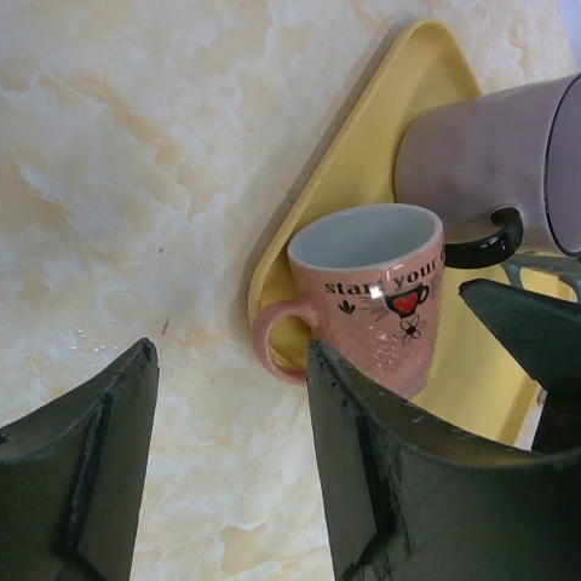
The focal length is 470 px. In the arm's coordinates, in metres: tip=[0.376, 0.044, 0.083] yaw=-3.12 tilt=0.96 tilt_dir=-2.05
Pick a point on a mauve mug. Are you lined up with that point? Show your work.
Mauve mug: pixel (516, 157)
Going straight down, the gripper lands at: (147, 327)
Gap right in the image ≈ 0.146 m
Gap up in the image ≈ 0.075 m
Image right, in the arm's axes = (cos(yaw), sin(yaw)) = (cos(-3.12), sin(-3.12)) = (-1.000, -0.022)
Image up, in the arm's axes = (-sin(yaw), cos(yaw)) = (0.022, -1.000)
Move = gap right × image right + gap up × image up = 0.146 × (-1.000, -0.022) + 0.075 × (0.022, -1.000) = (-0.144, -0.078) m
Goal = tip + move = (0.376, 0.044) + (-0.144, -0.078) = (0.232, -0.034) m
Distance to move = √((-0.144)² + (-0.078)²) = 0.164 m
Lined up (within 0.02 m)? 0.164 ≥ 0.02, so no
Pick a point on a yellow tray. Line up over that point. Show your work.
Yellow tray: pixel (478, 390)
Going straight down, the gripper lands at: (147, 327)
Gap right in the image ≈ 0.278 m
Gap up in the image ≈ -0.073 m
Image right, in the arm's axes = (cos(yaw), sin(yaw)) = (cos(-3.12), sin(-3.12)) = (-1.000, -0.022)
Image up, in the arm's axes = (-sin(yaw), cos(yaw)) = (0.022, -1.000)
Move = gap right × image right + gap up × image up = 0.278 × (-1.000, -0.022) + (-0.073) × (0.022, -1.000) = (-0.280, 0.067) m
Goal = tip + move = (0.376, 0.044) + (-0.280, 0.067) = (0.096, 0.111) m
Distance to move = √((-0.280)² + 0.067²) = 0.288 m
Lined up before the move (within 0.02 m)? 0.288 ≥ 0.02, so no
